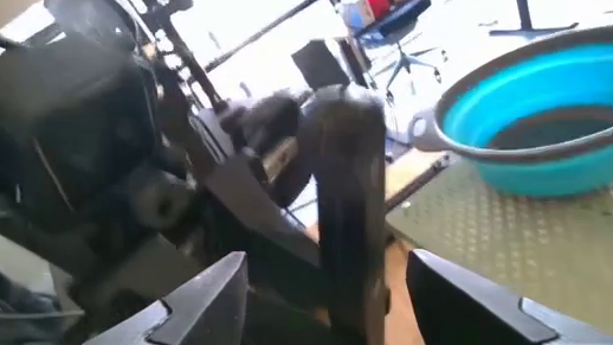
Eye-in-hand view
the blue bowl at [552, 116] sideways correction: 0.261 meters right
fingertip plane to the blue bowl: 0.315 meters
